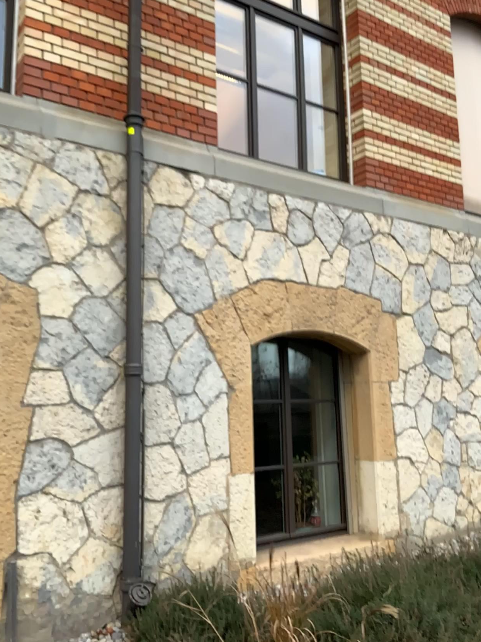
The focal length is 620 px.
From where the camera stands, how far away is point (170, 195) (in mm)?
4570

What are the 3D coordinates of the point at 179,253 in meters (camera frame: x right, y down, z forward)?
(-0.45, -0.50, 4.55)

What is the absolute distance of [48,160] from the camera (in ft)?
13.3

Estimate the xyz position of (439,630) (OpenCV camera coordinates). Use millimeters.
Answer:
(909, 1410, 2850)

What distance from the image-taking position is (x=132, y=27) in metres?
4.51

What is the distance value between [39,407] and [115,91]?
2.35 meters

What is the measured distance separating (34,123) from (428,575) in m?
3.65

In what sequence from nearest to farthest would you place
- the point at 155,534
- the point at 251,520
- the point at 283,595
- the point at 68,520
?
1. the point at 283,595
2. the point at 68,520
3. the point at 155,534
4. the point at 251,520

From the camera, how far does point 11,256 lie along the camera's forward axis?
12.5 feet

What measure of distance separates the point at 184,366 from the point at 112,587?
1.50 m

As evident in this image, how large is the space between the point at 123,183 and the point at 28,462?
77.3 inches

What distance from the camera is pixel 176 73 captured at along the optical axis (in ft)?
16.1

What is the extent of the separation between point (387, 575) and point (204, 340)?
2016mm

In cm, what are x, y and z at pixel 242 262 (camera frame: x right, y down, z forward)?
(2, -46, 488)

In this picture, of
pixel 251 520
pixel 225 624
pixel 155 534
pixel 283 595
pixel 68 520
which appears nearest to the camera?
pixel 283 595

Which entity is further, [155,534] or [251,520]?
[251,520]

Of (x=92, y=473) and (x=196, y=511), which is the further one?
(x=196, y=511)

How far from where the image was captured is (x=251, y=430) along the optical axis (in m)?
4.89

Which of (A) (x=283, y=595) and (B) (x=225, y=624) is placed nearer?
(A) (x=283, y=595)

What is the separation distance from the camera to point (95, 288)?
13.5ft

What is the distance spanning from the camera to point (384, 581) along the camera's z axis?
11.0ft

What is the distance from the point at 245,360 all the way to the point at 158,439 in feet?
3.03

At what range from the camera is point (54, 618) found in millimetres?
3679
